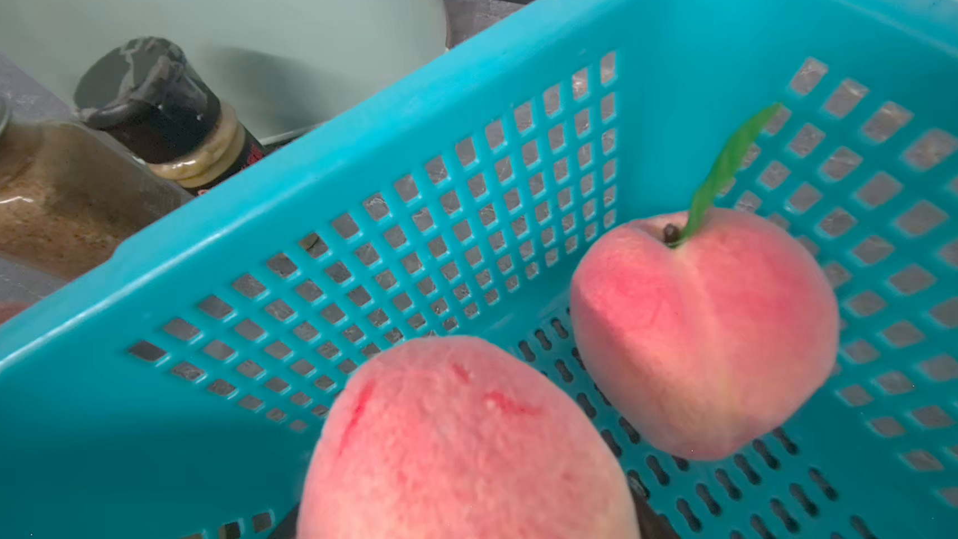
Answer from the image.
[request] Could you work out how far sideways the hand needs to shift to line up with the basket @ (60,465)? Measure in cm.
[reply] left 10.9 cm
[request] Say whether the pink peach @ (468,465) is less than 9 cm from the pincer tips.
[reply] yes
